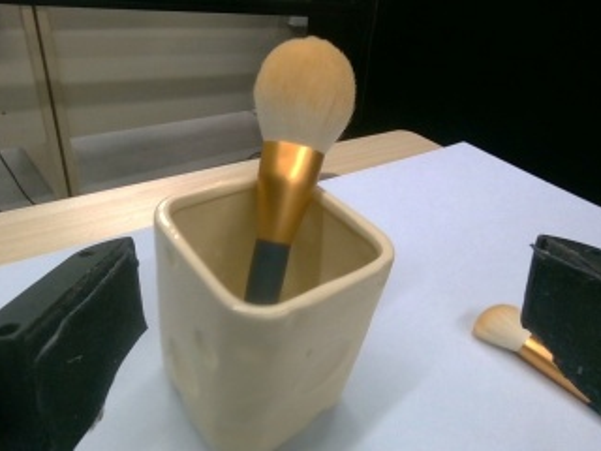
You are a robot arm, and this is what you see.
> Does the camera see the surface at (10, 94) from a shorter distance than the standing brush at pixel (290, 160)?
No
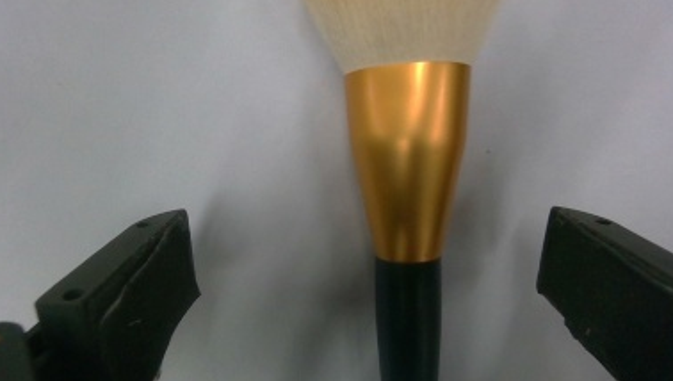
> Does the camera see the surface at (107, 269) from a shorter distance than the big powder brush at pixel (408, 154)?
Yes
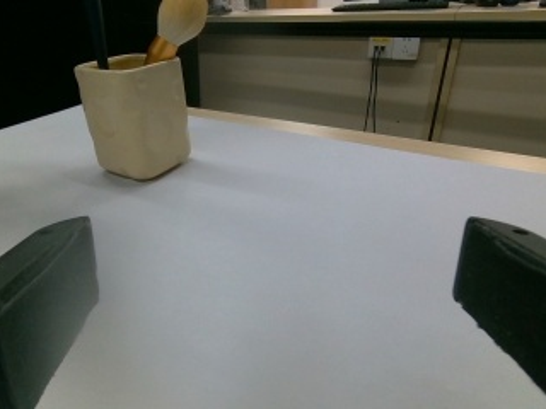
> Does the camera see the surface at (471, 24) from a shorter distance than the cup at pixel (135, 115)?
No
